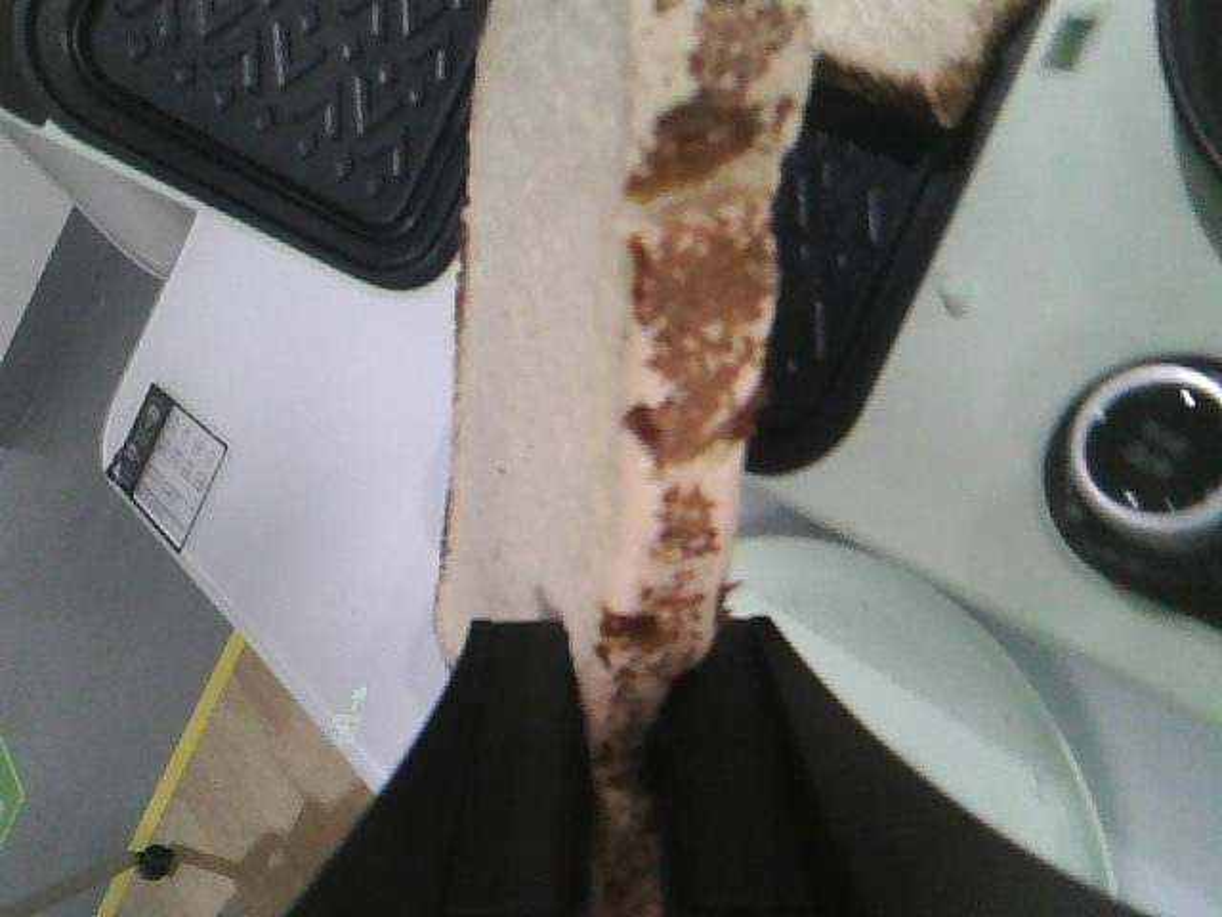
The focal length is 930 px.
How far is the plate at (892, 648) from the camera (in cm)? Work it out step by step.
Real size: about 12.0 cm
Edge pixels: (762, 537), (1101, 828)
Size in the image = sqrt((1101 - 762)^2 + (828 - 537)^2) = 447 px
Depth = focal length * real size / size in the image = 930 * 12.0 / 447 = 25.0 cm
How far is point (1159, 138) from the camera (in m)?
0.202
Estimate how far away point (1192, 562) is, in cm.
17.6
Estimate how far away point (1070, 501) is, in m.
0.192
